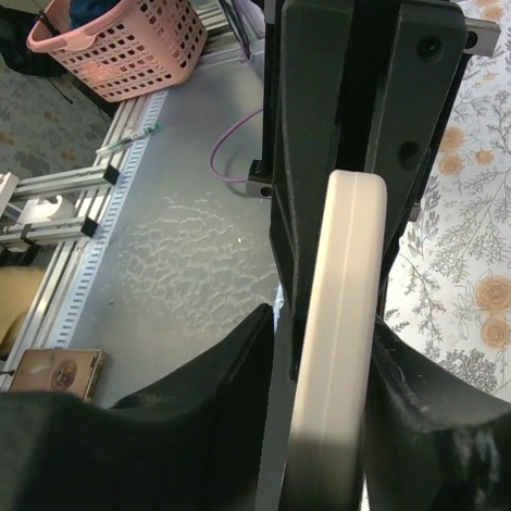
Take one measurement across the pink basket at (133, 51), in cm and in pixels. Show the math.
Physical size ~ 30.5 cm
Edges: (28, 47), (202, 47)
Size in pixels = 202 - 28 = 174 px
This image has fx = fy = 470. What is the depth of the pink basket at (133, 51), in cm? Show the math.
Distance from the camera = focal length * physical size / size in pixels = 470 * 30.5 / 174 = 82.4 cm
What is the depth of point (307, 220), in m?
0.159
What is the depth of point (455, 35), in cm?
14.5
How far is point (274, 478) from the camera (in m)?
0.471
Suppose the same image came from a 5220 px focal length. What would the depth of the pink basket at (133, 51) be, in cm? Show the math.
Distance from the camera = focal length * physical size / size in pixels = 5220 * 30.5 / 174 = 915.0 cm
